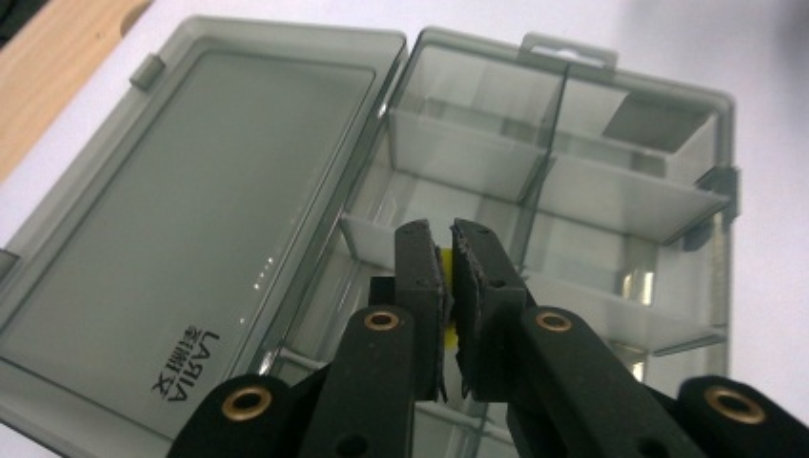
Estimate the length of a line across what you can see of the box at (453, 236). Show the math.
Actual size ≈ 29.9 cm
Edges: (14, 236), (729, 236)
Size in pixels = 729 - 14 = 715 px
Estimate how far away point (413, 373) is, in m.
0.061
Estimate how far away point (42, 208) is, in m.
0.194
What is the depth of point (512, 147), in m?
0.158
